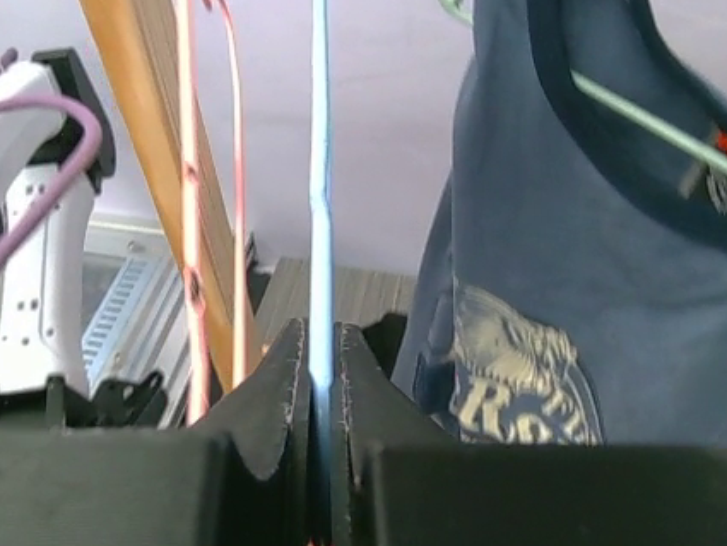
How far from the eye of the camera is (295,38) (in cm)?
55.8

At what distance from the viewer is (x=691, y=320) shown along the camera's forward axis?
0.29m

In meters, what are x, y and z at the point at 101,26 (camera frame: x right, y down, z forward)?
(-0.085, -0.080, 0.211)

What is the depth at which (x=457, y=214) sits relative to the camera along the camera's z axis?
340 millimetres

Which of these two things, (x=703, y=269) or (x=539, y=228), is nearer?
(x=703, y=269)

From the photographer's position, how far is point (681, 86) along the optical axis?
0.27 m

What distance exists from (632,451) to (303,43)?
566mm

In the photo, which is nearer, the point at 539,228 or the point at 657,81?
the point at 657,81

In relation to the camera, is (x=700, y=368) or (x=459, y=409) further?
(x=459, y=409)

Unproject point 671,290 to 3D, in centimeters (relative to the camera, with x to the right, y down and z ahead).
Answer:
(13.3, 0.7, 29.5)

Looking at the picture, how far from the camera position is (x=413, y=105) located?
58.3cm

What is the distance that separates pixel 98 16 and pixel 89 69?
1.546 feet

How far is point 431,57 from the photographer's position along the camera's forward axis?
54.3 cm

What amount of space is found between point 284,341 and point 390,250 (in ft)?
1.97

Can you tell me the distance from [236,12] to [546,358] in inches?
14.88

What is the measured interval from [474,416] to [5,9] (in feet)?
1.80

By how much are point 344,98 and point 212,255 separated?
0.32 m

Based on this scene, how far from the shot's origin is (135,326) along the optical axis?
0.69 meters

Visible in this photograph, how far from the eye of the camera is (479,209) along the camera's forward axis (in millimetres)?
335

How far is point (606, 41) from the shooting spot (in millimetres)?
277

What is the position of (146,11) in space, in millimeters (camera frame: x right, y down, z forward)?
(-72, -87, 217)

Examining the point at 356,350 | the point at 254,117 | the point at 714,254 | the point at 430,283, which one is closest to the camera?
the point at 356,350

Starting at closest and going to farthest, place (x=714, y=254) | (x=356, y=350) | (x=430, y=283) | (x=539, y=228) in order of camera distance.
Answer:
(x=356, y=350)
(x=714, y=254)
(x=539, y=228)
(x=430, y=283)
